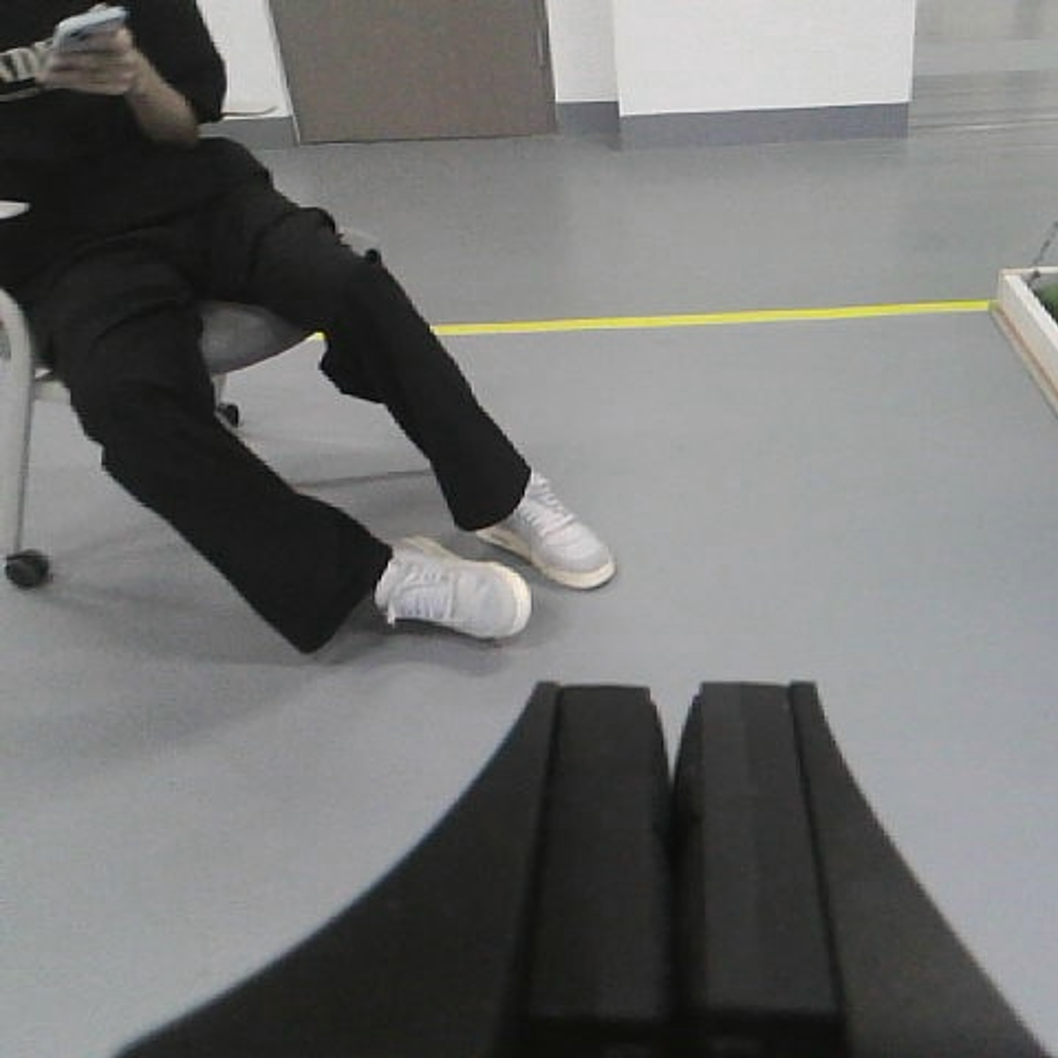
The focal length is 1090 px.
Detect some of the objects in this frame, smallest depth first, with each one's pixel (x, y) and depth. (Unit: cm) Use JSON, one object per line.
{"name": "white sneaker", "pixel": [424, 580], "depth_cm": 147.0}
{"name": "white sneaker", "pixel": [541, 530], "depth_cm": 162.0}

